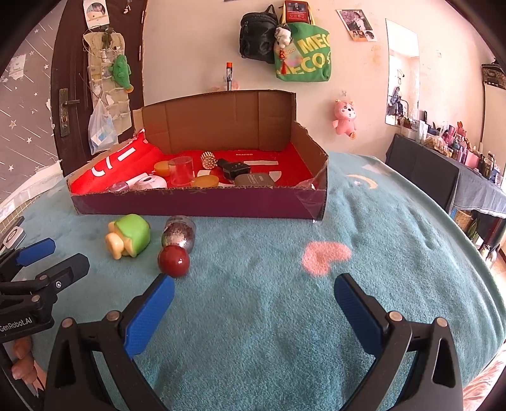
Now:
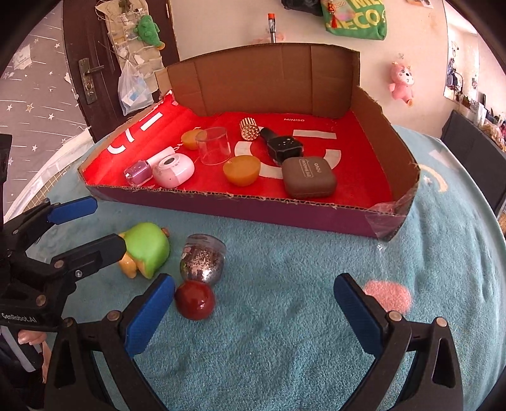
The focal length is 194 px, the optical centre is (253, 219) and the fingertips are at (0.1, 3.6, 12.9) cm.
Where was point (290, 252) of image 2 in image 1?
[245, 231]
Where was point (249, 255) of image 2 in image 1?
[214, 236]
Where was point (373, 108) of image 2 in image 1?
[303, 134]
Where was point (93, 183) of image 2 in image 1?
[80, 193]
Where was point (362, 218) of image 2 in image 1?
[293, 197]
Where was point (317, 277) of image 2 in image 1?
[268, 243]
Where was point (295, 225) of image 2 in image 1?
[247, 216]
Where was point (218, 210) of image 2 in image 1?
[188, 209]
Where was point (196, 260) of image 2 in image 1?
[175, 231]
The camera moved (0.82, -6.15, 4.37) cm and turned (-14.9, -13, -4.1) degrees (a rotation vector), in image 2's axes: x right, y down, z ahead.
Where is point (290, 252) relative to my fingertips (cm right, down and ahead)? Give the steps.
Match in image 1: (245, 231)
Lens distortion: small
Corrected for the turn = (245, 231) rotated by (14.9, 13, 4.1) degrees = (291, 181)
Shift in y = 181 - 252 = -71 px
Pixels from centre = 181 - 219 = -38 px
Depth = (focal length * move down - pixels from centre * move ahead) / shift = (194 * (-6.15) - (-38) * 4.37) / (-71) = (-1193.1 - (-166.06)) / (-71) = -1027.04 / (-71) = 14.5 cm
Right of the camera = (x - centre x) * depth / focal length = (290 - 253) * 14.5 / 194 = 2.8 cm
Down from the camera = (y - centre y) * depth / focal length = (252 - 219) * 14.5 / 194 = 2.5 cm
From the fingertips = (right, down, depth) - fingertips = (2.8, 2.5, 14.5) - (0.1, 3.6, 12.9) = (2.7, -1.1, 1.6) cm
Between the fingers? no
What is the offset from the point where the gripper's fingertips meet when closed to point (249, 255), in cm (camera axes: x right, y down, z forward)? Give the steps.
Match in image 1: (214, 236)
Lens distortion: small
Corrected for the turn = (214, 236) rotated by (14.9, 13, 4.1) degrees = (259, 184)
Shift in y = 184 - 255 = -71 px
Pixels from centre = 184 - 219 = -35 px
Depth = (focal length * move down - pixels from centre * move ahead) / shift = (194 * (-6.15) - (-35) * 4.37) / (-71) = (-1193.1 - (-152.95)) / (-71) = -1040.15 / (-71) = 14.7 cm
Right of the camera = (x - centre x) * depth / focal length = (249 - 253) * 14.7 / 194 = -0.3 cm
Down from the camera = (y - centre y) * depth / focal length = (255 - 219) * 14.7 / 194 = 2.7 cm
From the fingertips = (right, down, depth) - fingertips = (-0.3, 2.7, 14.7) - (0.1, 3.6, 12.9) = (-0.4, -0.9, 1.8) cm
Between the fingers? no
